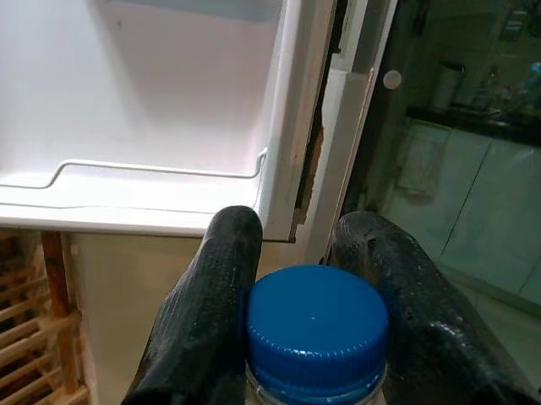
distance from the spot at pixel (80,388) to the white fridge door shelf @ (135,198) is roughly 494 millimetres
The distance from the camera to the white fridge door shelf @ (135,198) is 306 millimetres.
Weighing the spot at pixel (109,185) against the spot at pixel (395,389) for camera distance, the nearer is the spot at pixel (395,389).
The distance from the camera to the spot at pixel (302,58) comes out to 263 millimetres.
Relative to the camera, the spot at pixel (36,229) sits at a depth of 286 millimetres.
